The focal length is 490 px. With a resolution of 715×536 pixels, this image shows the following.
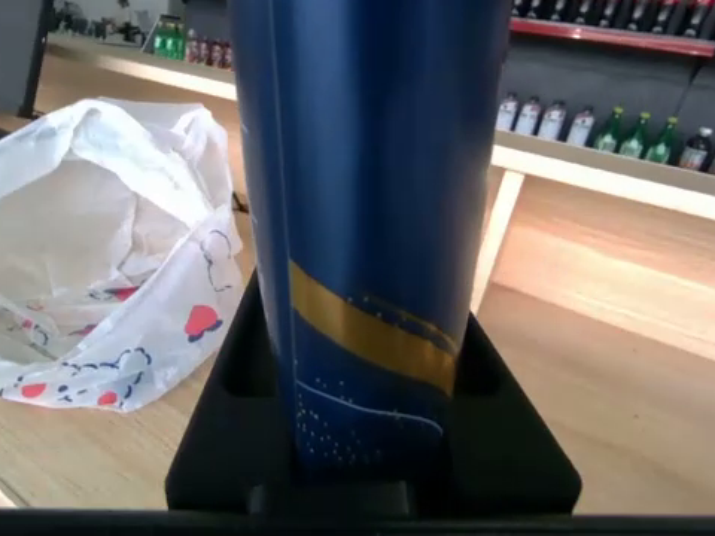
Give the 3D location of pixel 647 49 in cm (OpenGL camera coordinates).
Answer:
(102.7, 78.1, -185.0)

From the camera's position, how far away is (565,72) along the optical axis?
78.42 inches

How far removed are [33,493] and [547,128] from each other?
2.026m

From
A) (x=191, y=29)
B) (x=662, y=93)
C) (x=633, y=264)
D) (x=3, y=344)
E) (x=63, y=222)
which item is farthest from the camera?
(x=191, y=29)

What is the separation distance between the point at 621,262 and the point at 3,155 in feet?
1.995

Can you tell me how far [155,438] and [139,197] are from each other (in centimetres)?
27.2

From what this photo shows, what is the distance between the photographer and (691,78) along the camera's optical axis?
182.2 centimetres

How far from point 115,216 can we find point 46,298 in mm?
107

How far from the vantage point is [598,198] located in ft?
1.743

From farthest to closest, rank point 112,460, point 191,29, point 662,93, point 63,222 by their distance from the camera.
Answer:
1. point 191,29
2. point 662,93
3. point 63,222
4. point 112,460

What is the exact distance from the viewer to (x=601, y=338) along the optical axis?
0.536 m

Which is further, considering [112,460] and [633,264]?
[633,264]

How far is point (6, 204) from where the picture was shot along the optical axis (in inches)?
15.45

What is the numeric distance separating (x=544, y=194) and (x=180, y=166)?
38.3cm

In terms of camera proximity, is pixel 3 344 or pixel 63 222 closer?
pixel 3 344

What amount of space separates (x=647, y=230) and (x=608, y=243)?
37 millimetres

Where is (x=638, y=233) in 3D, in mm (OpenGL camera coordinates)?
(283, 36, -527)

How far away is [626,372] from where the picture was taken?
487 mm

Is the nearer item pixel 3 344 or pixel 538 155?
pixel 3 344

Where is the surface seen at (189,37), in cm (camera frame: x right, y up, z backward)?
(-87.7, 120.2, -247.0)

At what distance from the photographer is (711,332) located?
53.0cm

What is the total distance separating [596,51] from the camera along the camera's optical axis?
1.920 metres

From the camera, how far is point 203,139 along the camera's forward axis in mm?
421
